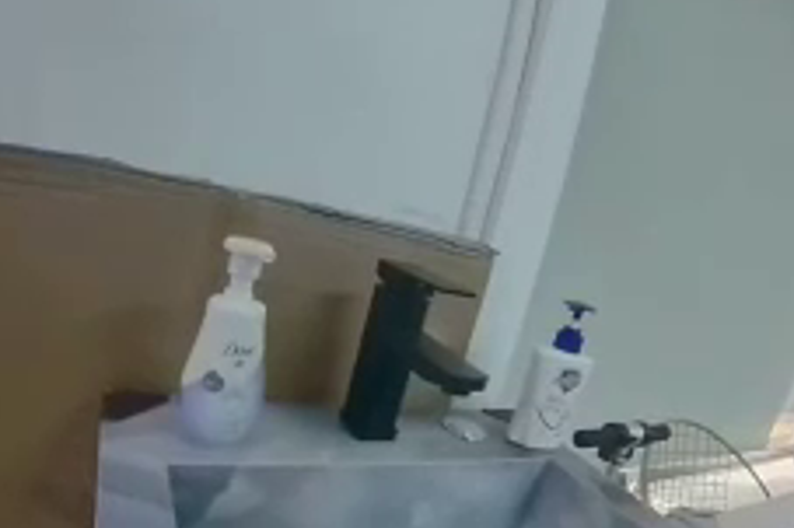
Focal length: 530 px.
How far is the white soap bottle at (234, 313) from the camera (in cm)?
41.6
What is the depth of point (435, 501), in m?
0.508
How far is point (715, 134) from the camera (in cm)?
111.7
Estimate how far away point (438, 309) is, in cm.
60.9
